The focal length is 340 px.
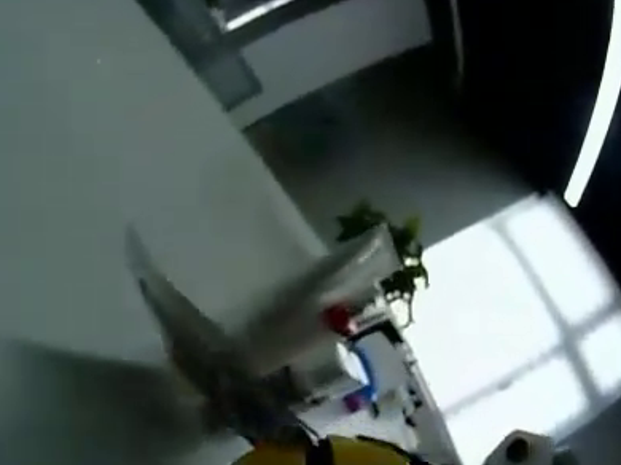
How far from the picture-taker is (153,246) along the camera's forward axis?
29.4 centimetres

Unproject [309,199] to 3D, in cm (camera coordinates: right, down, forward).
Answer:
(-0.6, -28.5, 293.2)

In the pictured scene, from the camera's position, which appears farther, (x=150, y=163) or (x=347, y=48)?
(x=347, y=48)

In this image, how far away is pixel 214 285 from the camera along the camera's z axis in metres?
0.375

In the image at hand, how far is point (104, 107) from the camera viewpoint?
32.1cm

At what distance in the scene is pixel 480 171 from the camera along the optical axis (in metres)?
2.601

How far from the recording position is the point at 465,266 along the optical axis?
7.464ft

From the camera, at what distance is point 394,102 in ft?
10.449

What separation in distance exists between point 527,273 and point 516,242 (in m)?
0.256

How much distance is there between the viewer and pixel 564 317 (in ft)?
6.010

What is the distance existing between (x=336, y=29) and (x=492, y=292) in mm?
2303

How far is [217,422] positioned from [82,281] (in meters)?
0.155

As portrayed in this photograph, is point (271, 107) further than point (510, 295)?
Yes

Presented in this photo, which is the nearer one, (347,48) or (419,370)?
(419,370)

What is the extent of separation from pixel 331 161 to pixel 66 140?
2.872 meters

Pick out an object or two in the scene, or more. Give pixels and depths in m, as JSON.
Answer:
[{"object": "sachet", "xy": [244, 324], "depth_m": 0.228}, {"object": "tabletop", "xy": [53, 140], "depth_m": 0.214}]

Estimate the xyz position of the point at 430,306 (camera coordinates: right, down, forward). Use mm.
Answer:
(847, 497, 2223)

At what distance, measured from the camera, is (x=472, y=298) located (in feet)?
7.055
